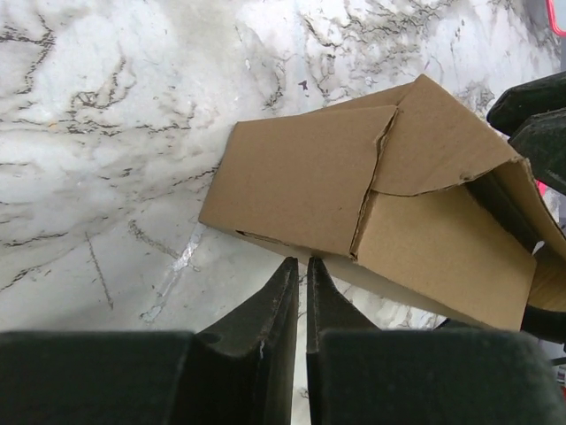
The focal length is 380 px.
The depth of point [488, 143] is 9.7 cm.
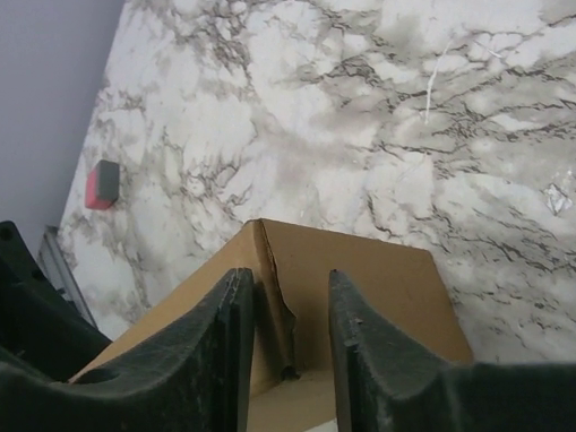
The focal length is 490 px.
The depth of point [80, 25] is 66.4 cm.
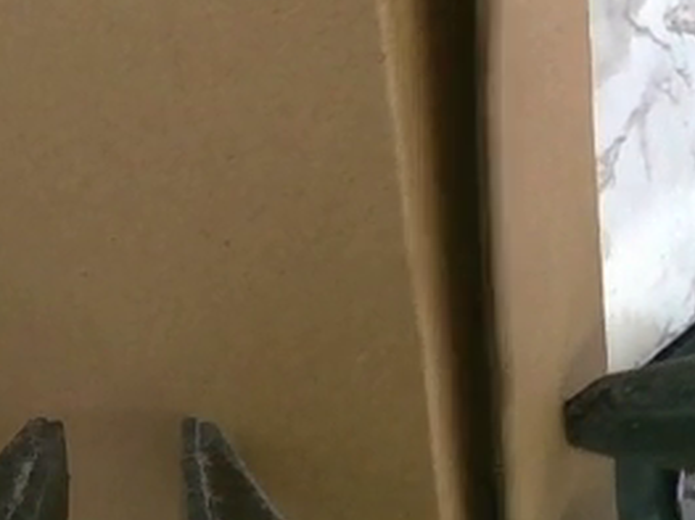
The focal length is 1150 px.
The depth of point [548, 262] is 15.1 cm.
